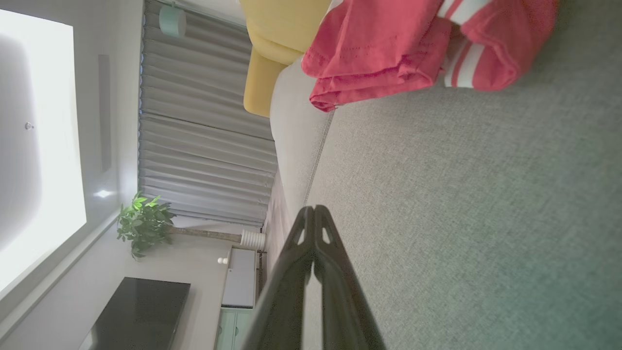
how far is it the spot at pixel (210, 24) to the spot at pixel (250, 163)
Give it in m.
1.88
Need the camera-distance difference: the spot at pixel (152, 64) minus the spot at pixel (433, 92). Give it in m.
2.89
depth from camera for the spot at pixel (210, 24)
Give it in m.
2.98
